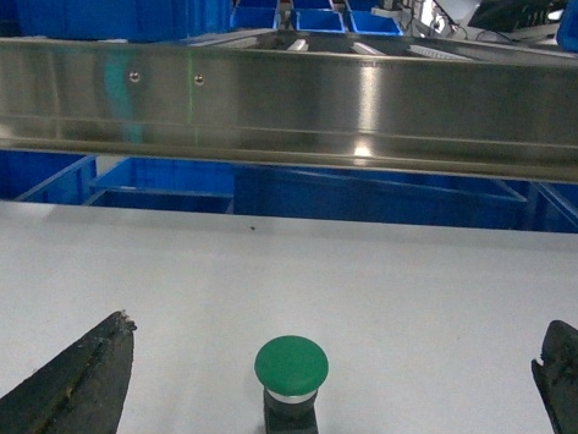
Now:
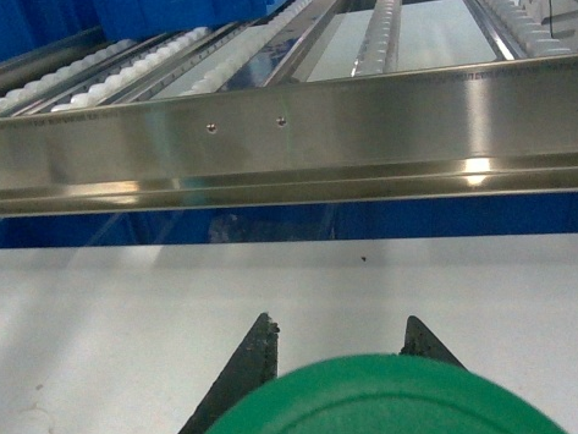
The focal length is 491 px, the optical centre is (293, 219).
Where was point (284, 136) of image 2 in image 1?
[199, 92]
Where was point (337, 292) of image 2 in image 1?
[226, 250]
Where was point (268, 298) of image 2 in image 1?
[157, 250]
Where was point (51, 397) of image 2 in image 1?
out of view
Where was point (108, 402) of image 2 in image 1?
out of view
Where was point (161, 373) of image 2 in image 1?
[41, 301]
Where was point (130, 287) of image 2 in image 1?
[15, 234]
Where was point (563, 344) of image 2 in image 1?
[413, 295]
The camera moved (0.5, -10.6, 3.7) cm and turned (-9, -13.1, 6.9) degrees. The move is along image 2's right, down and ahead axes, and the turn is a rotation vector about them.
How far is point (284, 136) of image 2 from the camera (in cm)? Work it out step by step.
Match in image 1: (199, 92)
Lens distortion: small
Without the rotation = (199, 92) rotated by (9, 13.1, -6.9) degrees = (291, 15)
Parallax in y = 15 - 136 = -121 px
Pixels from centre = 15 - 219 = -204 px
Depth = (focal length * move down - pixels from centre * move ahead) / parallax = (491 * (-10.6) - (-204) * 3.7) / (-121) = (-5204.6 - (-754.8)) / (-121) = -4449.8 / (-121) = 36.8 cm
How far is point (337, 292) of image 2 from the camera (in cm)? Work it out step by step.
Match in image 1: (226, 250)
Lens distortion: small
Without the rotation = (226, 250) rotated by (9, 13.1, -6.9) degrees = (338, 174)
Parallax in y = 174 - 292 = -118 px
Pixels from centre = 174 - 219 = -45 px
Depth = (focal length * move down - pixels from centre * move ahead) / parallax = (491 * (-10.6) - (-45) * 3.7) / (-118) = (-5204.6 - (-166.5)) / (-118) = -5038.1 / (-118) = 42.7 cm
